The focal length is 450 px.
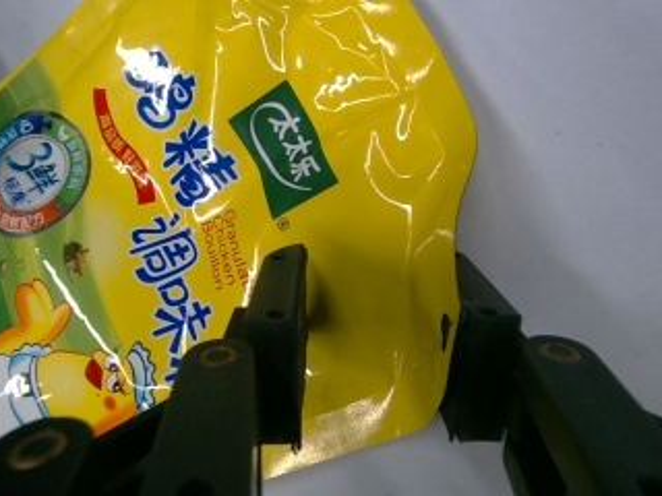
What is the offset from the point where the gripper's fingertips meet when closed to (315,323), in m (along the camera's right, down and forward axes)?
(-0.010, 0.011, -0.010)

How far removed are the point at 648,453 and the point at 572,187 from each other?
63 mm

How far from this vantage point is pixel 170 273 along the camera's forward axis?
0.125 m

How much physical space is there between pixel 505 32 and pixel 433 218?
46 mm

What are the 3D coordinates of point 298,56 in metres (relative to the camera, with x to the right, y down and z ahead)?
(-0.008, -0.047, 0.111)

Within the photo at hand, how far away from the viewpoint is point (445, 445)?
10.8cm

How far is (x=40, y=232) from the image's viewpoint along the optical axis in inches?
5.40

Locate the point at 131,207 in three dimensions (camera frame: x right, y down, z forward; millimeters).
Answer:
(-59, -12, 131)

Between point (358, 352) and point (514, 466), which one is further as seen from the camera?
point (358, 352)

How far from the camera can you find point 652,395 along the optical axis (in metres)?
0.092

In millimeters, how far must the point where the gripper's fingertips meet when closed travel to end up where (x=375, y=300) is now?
9

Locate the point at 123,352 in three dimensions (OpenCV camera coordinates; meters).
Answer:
(-0.059, 0.029, 0.125)

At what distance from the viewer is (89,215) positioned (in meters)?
0.134

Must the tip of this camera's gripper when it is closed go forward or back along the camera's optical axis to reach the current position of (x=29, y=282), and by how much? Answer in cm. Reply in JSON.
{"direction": "forward", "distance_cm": 2.3}

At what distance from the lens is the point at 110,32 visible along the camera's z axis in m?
0.130

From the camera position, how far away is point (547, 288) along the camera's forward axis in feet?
0.325

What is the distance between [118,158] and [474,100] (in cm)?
10.1

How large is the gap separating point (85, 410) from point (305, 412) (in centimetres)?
6.4

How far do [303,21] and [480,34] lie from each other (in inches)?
1.66

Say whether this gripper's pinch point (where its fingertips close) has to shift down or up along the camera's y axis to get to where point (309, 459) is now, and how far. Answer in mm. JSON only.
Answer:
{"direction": "down", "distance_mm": 48}

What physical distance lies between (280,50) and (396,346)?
0.078m

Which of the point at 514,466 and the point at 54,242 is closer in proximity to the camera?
the point at 514,466

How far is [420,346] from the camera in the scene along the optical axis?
95 mm

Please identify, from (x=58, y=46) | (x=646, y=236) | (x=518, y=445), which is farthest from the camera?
(x=58, y=46)

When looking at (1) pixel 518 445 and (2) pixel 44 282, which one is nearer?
(1) pixel 518 445

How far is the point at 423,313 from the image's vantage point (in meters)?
0.087

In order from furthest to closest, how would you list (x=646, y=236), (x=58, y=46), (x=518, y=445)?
(x=58, y=46), (x=646, y=236), (x=518, y=445)
